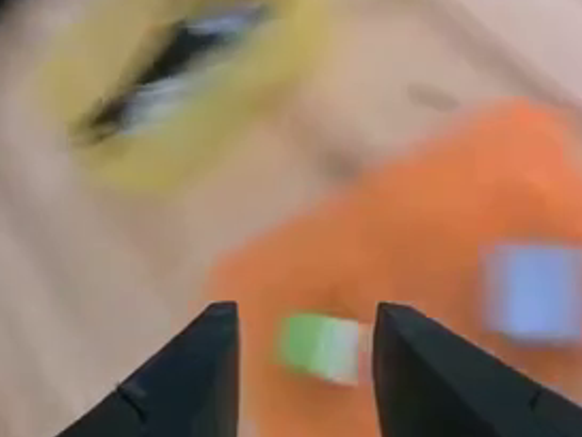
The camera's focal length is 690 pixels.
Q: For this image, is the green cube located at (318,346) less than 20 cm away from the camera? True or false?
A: False.
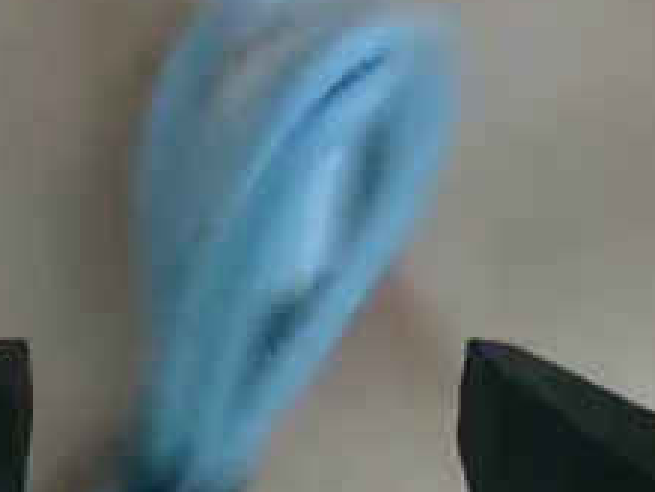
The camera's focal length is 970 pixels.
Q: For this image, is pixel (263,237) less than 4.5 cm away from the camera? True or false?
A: False.
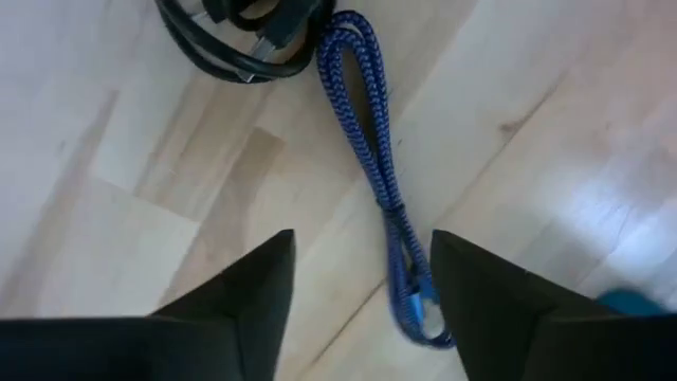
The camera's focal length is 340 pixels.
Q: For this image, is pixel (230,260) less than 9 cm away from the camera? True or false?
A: False.
